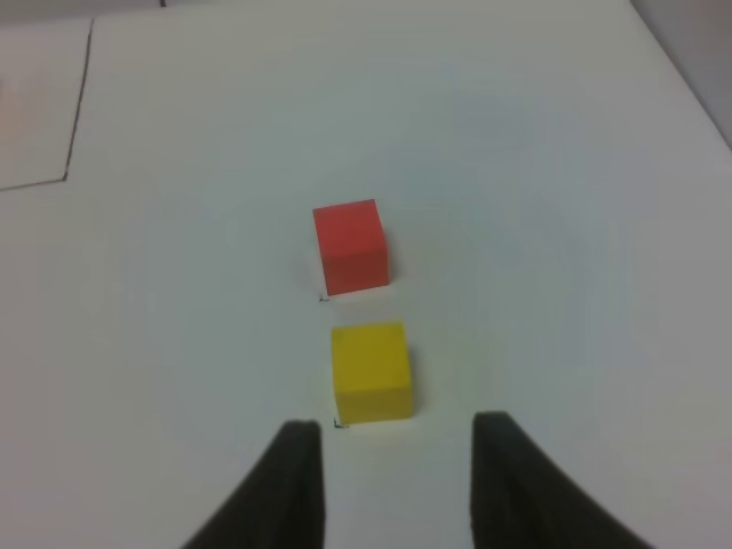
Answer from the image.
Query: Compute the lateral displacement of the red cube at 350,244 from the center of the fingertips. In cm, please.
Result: Left 1.1 cm.
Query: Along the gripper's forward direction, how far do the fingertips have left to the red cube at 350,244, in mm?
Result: 291 mm.
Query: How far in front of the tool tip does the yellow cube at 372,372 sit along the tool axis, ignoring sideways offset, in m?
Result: 0.214 m.
